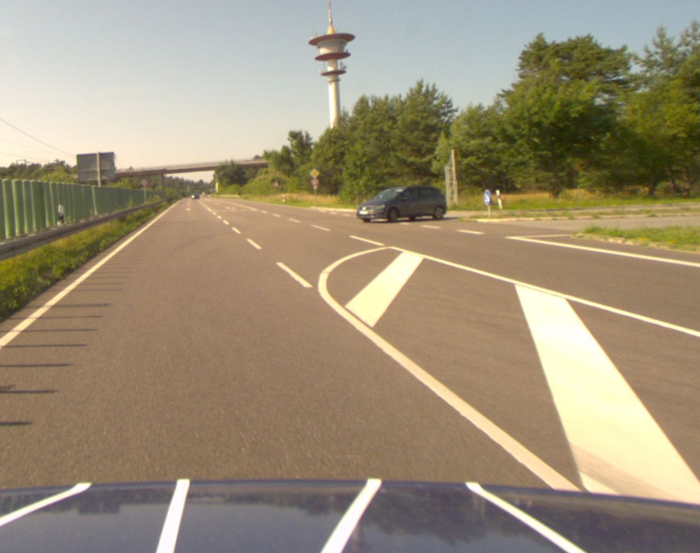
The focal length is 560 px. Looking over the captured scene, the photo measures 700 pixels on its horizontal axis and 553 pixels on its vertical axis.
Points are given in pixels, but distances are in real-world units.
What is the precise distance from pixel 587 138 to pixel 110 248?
104 feet

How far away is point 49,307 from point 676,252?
1266 cm

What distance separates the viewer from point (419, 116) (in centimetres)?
5800

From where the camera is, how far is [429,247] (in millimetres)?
15882

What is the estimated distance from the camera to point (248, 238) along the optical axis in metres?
18.8

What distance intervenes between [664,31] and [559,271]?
3696cm

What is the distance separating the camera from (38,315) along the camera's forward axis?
7144 millimetres

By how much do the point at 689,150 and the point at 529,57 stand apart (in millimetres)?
37940

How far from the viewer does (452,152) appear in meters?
40.3

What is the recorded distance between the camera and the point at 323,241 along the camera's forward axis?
58.2 feet

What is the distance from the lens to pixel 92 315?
23.8 feet

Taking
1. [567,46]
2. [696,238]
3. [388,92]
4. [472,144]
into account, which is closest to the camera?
[696,238]

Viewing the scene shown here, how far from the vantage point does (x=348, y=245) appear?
16342mm

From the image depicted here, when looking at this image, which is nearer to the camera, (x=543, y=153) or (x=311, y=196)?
(x=543, y=153)

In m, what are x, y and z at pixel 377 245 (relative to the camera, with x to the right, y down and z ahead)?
(0.58, -0.89, 16.55)

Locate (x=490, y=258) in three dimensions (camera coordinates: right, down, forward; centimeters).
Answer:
(279, -47, 1372)

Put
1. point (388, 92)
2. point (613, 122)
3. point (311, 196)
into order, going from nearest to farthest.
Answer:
1. point (613, 122)
2. point (311, 196)
3. point (388, 92)

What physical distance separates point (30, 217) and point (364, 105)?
63125 millimetres

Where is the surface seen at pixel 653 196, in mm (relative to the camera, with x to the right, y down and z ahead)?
(16267, -4896, 38206)

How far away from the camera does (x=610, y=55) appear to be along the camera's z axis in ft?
222

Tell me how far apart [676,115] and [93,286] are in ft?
121

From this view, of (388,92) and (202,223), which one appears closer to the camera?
(202,223)

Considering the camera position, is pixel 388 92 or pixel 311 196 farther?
pixel 388 92
